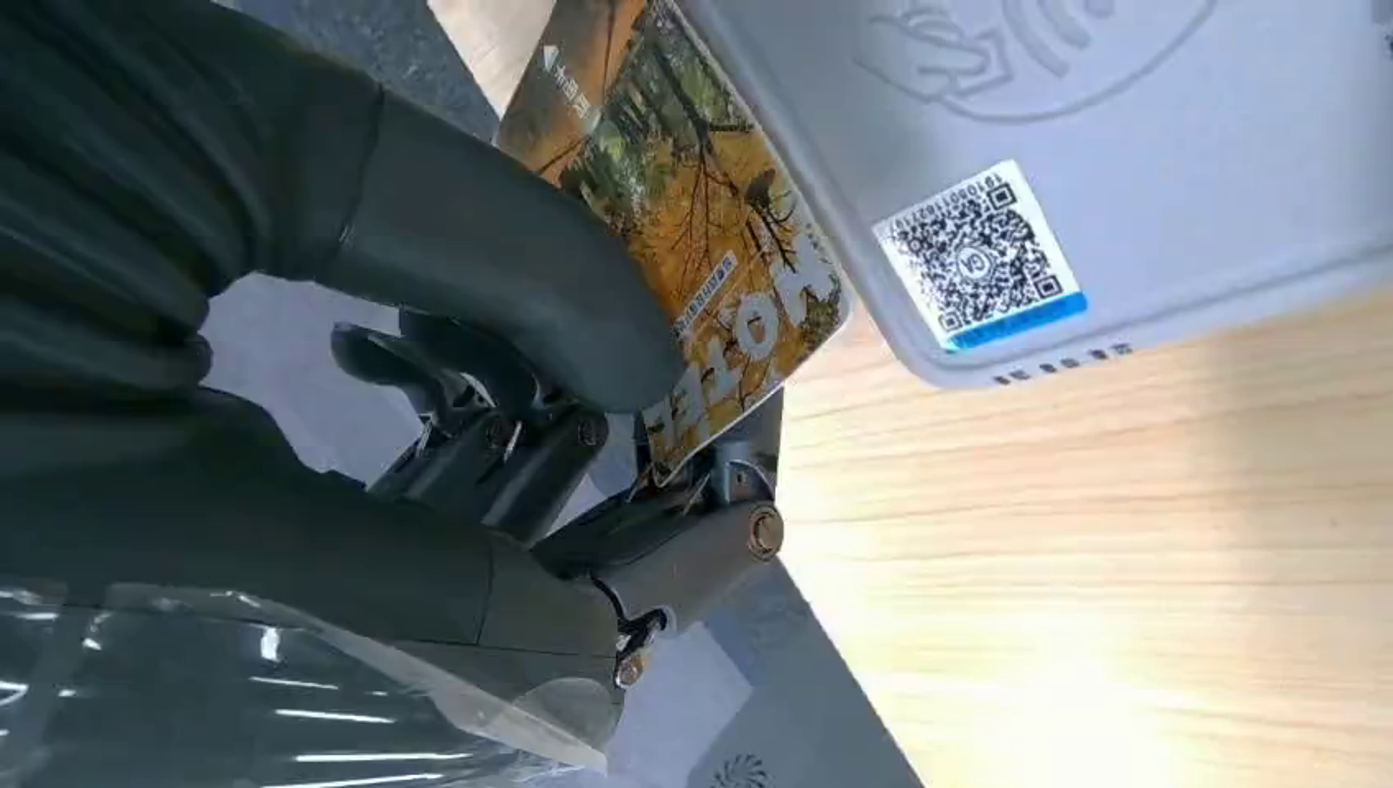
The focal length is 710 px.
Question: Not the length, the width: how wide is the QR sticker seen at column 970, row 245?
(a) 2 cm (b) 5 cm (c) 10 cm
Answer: (a)

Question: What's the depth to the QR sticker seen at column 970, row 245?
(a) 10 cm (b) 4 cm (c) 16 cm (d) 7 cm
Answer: (a)

